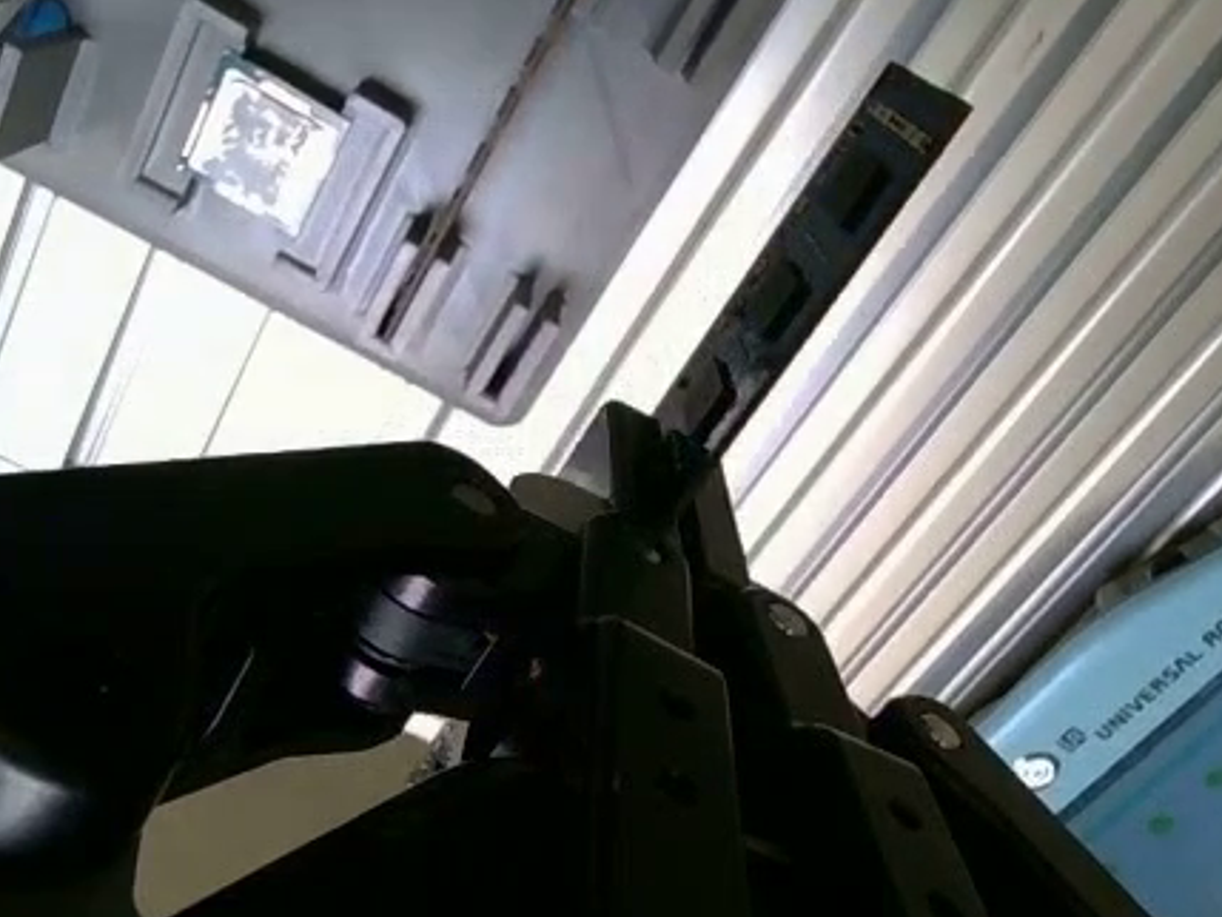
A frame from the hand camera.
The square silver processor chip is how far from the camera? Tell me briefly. 0.309 m.
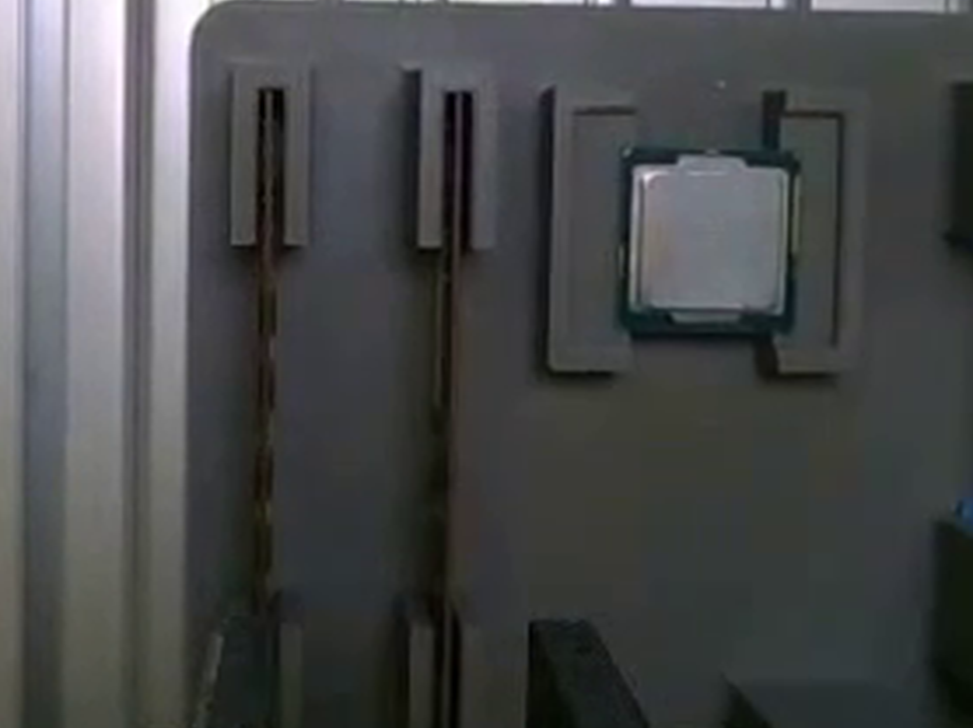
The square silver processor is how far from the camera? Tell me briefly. 0.277 m.
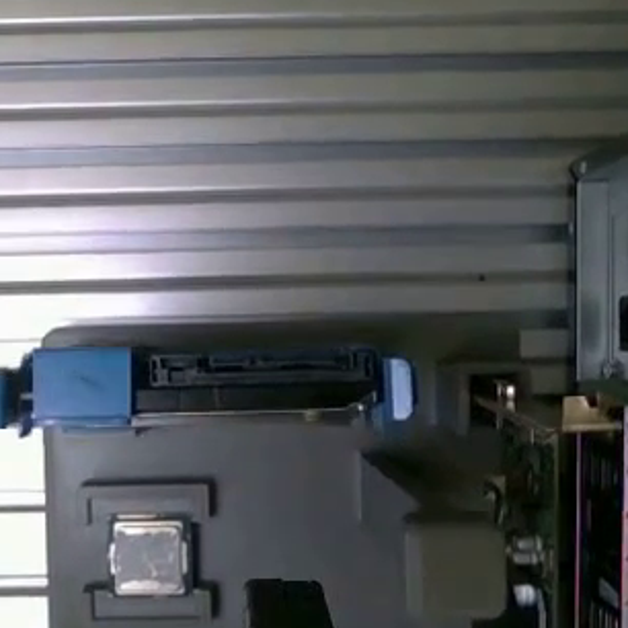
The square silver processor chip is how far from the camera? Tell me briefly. 0.355 m.
